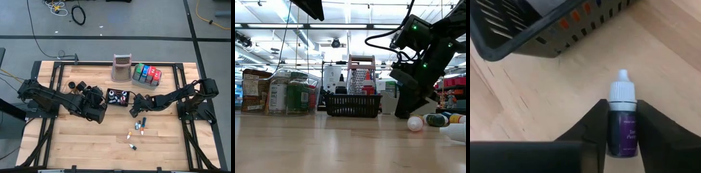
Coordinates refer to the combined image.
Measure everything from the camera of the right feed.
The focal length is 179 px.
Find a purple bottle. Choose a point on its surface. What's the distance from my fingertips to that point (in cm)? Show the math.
Where the fingertips would meet: at (624, 106), depth ≈ 10.9 cm
Purple bottle: at (623, 120), depth ≈ 9.0 cm
Ahead = object depth - fingertip depth = 9.0 - 10.9 = -1.9 cm
Right of the fingertips ≈ -0.2 cm
Down from the fingertips ≈ 0.4 cm
Total distance = √(ahead² + right² + down²) = √((-1.9)² + (-0.2)² + 0.4²) = 2.0 cm
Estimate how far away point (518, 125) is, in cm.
11.6
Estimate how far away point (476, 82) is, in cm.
12.6
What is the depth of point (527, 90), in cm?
11.9
